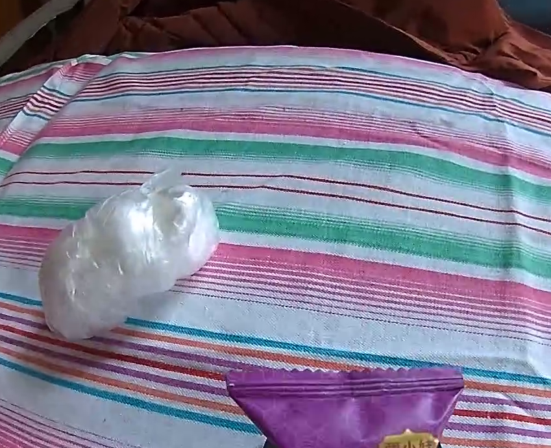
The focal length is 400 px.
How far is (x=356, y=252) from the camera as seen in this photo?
0.153m

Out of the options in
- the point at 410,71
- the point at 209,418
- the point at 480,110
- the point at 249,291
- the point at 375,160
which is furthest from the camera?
the point at 410,71

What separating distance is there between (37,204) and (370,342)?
0.191m

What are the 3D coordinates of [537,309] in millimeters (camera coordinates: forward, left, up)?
(128, -101, -29)

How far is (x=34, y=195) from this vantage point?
20.4 cm

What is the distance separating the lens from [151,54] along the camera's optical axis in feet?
1.010

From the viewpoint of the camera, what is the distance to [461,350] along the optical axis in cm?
12.3

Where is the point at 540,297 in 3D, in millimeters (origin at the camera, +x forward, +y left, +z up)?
(131, -104, -25)

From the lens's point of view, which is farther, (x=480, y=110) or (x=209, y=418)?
(x=480, y=110)

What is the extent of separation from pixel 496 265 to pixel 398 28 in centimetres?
25.5

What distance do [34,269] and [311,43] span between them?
0.882ft

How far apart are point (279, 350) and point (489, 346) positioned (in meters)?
0.076

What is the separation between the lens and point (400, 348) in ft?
0.416

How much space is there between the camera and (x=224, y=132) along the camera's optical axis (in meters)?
0.209

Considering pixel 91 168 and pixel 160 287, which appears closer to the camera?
pixel 160 287

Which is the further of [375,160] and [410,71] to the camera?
[410,71]

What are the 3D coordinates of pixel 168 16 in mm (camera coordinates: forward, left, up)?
(368, 118, 221)

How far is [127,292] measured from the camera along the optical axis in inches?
5.13

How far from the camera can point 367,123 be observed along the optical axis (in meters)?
0.202

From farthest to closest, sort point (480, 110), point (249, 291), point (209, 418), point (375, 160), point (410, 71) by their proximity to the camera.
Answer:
1. point (410, 71)
2. point (480, 110)
3. point (375, 160)
4. point (249, 291)
5. point (209, 418)

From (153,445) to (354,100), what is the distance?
193mm

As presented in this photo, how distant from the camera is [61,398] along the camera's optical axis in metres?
0.129

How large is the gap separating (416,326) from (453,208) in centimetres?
6.0
